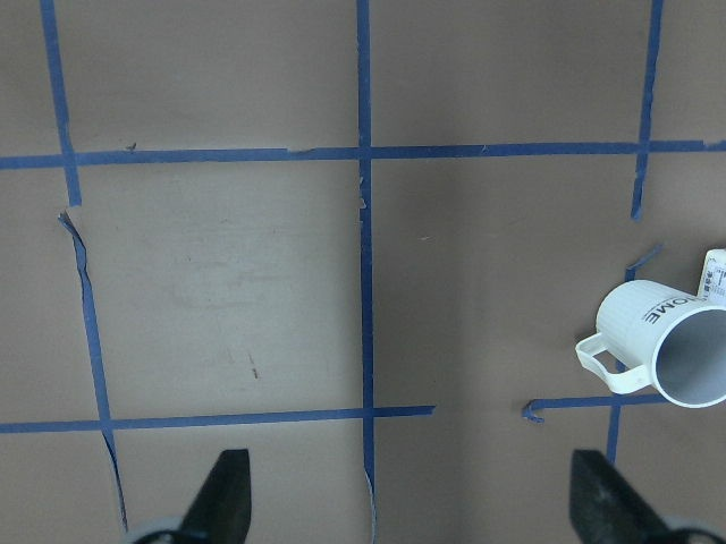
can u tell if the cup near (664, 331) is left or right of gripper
Right.
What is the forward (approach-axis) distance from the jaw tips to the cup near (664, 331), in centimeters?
Approximately 23.2 centimeters.
